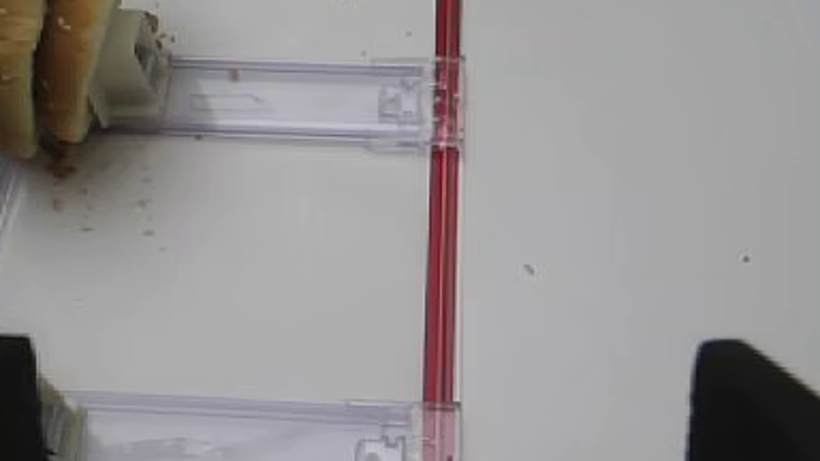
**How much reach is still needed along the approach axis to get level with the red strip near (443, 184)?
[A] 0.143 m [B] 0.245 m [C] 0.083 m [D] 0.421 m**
B

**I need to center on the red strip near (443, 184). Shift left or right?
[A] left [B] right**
B

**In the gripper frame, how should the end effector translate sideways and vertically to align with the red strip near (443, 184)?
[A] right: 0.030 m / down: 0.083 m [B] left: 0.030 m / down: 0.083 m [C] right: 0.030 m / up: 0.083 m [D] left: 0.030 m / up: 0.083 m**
A

